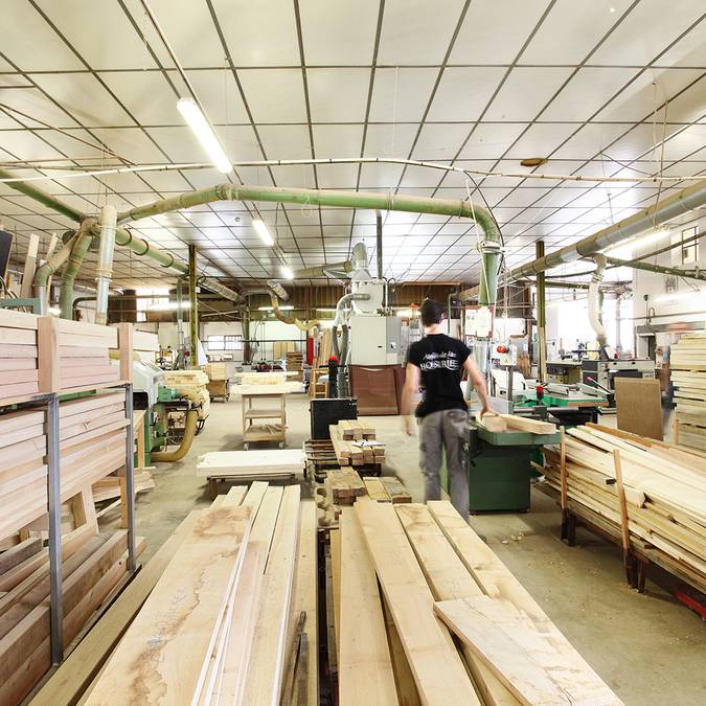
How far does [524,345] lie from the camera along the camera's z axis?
44.2 feet

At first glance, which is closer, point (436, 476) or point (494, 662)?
point (494, 662)

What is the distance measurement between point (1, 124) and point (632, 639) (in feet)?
23.7

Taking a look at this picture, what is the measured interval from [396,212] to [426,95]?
11.1 feet

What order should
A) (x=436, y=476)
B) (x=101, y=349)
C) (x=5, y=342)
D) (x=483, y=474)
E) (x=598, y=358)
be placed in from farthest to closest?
1. (x=598, y=358)
2. (x=483, y=474)
3. (x=436, y=476)
4. (x=101, y=349)
5. (x=5, y=342)

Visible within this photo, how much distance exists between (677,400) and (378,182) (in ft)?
15.9

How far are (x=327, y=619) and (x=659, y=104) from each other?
5731 mm

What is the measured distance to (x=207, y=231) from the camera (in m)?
8.58

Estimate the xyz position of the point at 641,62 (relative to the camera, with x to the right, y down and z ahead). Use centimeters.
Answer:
(267, -269, 364)

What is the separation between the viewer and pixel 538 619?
1235 mm

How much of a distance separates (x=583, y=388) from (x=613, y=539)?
11.6 ft

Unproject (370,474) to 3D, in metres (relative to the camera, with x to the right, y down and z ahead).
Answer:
(0.19, 1.29, 4.21)

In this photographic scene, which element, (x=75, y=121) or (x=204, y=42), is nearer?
(x=204, y=42)

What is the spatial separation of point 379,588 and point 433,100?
4.50 meters

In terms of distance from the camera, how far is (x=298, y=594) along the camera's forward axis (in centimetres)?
177

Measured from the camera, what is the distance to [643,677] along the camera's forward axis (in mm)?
1804

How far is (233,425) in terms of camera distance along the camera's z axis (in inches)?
296

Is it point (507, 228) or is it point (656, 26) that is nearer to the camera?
point (656, 26)

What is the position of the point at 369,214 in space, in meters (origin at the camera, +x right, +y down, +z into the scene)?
(0.32, -2.67, 7.64)

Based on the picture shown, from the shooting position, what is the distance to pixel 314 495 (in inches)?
140

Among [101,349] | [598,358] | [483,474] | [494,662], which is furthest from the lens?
[598,358]

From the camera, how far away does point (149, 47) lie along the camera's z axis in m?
3.37

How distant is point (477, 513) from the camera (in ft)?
11.6
